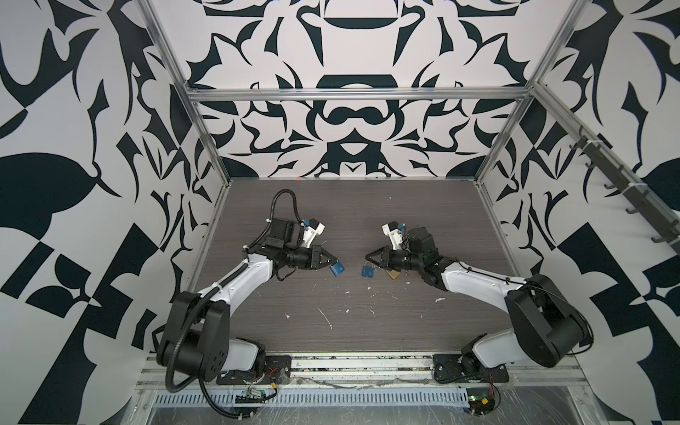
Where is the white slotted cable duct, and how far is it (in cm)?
(360, 397), 71.9 cm
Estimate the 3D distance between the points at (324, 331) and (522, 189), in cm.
87.6
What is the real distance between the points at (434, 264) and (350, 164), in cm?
67.6
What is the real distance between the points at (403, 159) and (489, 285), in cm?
77.7
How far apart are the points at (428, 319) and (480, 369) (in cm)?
21.1
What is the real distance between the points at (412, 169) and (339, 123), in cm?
42.2
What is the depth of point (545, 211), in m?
0.891
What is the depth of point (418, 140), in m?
1.137
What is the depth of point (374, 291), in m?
0.907
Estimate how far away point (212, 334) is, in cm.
42.6
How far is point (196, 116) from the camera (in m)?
1.008
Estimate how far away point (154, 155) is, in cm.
81.3
